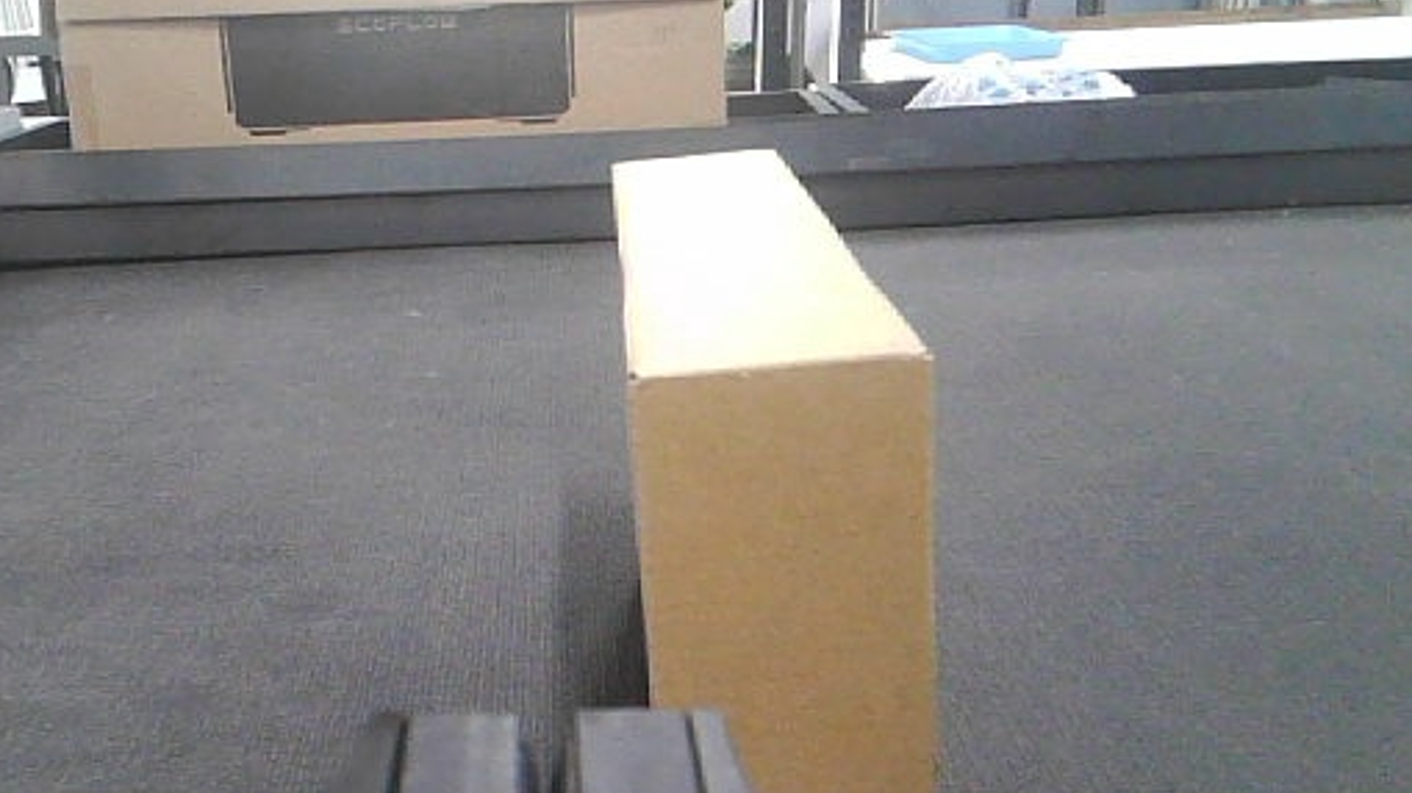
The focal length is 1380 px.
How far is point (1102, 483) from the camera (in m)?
0.551
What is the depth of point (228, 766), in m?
0.399
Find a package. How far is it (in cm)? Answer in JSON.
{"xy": [778, 386], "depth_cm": 24.1}
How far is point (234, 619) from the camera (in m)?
0.483
